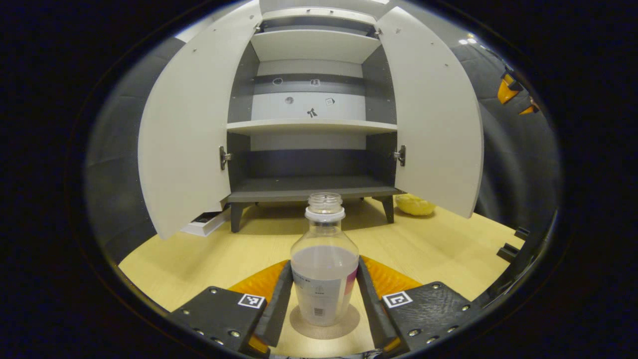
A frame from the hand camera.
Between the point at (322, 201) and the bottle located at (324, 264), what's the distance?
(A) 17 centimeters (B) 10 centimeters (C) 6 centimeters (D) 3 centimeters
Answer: C
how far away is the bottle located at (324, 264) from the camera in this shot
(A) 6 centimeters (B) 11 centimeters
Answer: B
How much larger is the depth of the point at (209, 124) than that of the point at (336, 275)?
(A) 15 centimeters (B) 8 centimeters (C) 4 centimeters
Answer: A
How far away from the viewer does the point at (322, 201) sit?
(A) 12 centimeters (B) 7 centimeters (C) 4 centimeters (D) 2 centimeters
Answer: A
